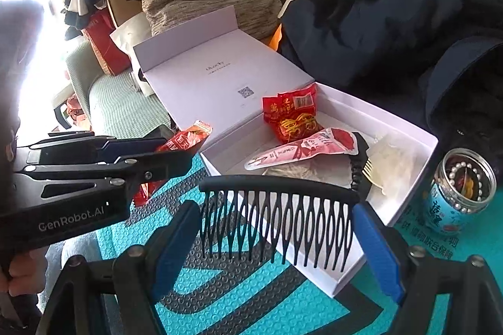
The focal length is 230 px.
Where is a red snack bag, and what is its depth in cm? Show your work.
Location: (290, 112)
Edges: (267, 122), (316, 108)
Apparent size = √((316 − 267)² + (122 − 108)²) = 51 px
Actual size ≈ 8.0 cm
Distance = focal length × actual size / apparent size = 230 × 8.0 / 51 = 36.1 cm
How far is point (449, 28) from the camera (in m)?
0.213
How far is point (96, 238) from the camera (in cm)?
22.6
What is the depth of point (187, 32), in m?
0.387
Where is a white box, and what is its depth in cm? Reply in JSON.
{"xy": [179, 76], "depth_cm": 35.6}
